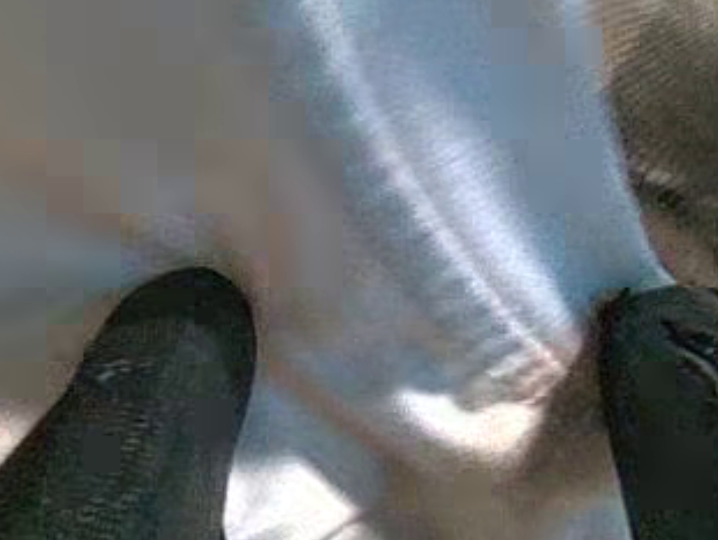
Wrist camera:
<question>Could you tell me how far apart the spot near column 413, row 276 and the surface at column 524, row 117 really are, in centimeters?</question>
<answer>Roughly 1.8 centimeters.</answer>
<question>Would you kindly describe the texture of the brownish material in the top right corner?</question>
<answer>Fine ribbed lines</answer>
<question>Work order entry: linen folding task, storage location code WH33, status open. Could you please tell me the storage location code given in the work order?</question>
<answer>The storage location code is WH33.</answer>
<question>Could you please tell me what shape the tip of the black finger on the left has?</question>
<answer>The tip of the left black finger is rounded.</answer>
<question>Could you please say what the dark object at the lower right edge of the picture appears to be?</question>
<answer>It appears to be one of the gripper's black fingers.</answer>
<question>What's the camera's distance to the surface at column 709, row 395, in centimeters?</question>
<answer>Roughly 7.3 centimeters.</answer>
